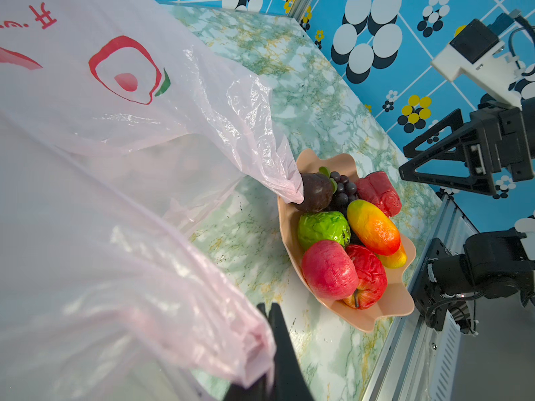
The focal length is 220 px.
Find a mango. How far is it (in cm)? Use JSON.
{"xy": [373, 227], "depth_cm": 29.4}
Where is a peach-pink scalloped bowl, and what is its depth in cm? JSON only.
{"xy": [394, 304], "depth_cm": 31.3}
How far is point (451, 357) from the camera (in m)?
0.387
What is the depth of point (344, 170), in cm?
40.1
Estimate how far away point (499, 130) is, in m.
0.191
